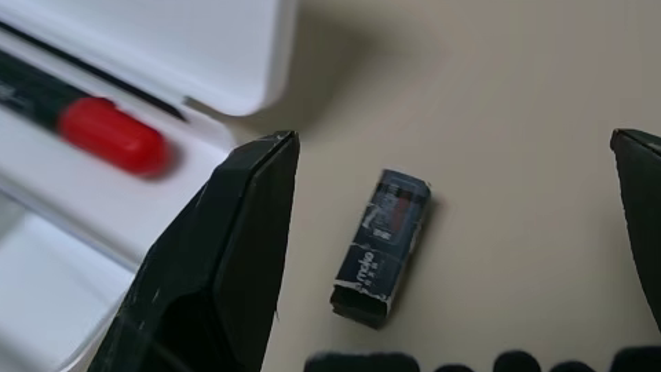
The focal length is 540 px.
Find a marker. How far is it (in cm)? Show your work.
Position in the image: (86, 120)
Opposite edges: (58, 133), (79, 90)
Span in the image = sqrt((79 - 58)^2 + (133 - 90)^2) = 48 px
Physical span ≈ 1.6 cm
Distance = focal length * physical span / span in the image = 540 * 1.6 / 48 = 18.0 cm
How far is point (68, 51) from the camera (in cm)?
19.3
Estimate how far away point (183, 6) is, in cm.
17.7
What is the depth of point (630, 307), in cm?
15.1
